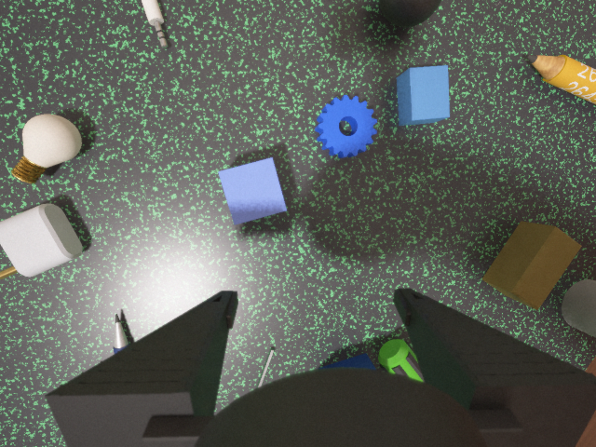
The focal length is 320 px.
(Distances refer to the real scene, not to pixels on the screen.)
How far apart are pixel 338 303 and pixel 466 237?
3.99 inches

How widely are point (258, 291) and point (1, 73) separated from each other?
0.19 metres

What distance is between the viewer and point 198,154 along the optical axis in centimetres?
19.9

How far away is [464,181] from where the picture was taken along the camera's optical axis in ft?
0.72

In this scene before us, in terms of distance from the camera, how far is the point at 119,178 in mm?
196

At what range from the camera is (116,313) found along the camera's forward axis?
206 mm

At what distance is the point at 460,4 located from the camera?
0.20 m

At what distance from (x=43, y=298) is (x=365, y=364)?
20.8 centimetres

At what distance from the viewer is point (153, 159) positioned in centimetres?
19.7

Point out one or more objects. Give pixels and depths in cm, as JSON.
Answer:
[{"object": "bulb", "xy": [46, 145], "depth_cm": 16.8}, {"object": "gear", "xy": [356, 122], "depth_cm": 19.5}, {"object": "block", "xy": [423, 95], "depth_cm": 19.0}, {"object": "cube", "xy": [252, 191], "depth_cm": 17.6}, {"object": "plug", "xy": [35, 240], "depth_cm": 17.7}]

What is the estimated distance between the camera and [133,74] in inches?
7.47

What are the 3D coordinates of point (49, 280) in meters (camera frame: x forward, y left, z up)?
(0.199, 0.152, -0.035)

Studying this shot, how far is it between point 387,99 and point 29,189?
0.737ft

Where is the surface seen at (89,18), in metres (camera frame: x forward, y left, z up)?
(0.184, 0.117, 0.116)

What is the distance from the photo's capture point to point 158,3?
18.7cm
